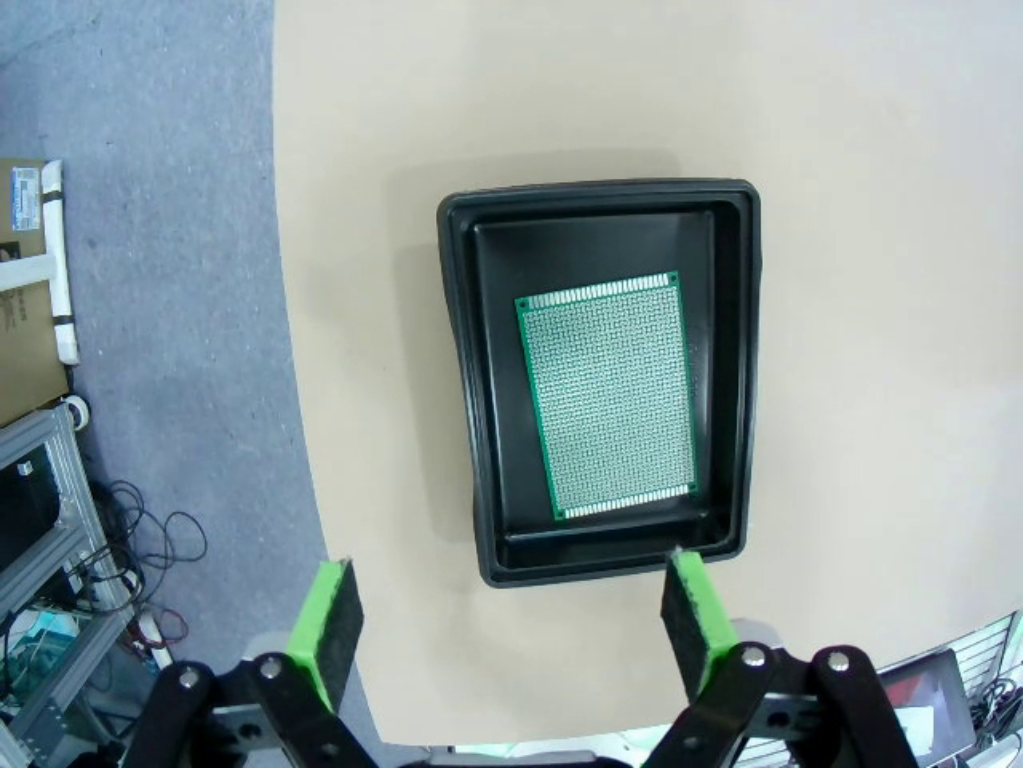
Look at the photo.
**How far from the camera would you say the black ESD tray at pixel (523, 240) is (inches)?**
10.1 in.

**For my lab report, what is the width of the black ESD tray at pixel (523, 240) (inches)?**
5.2 in.

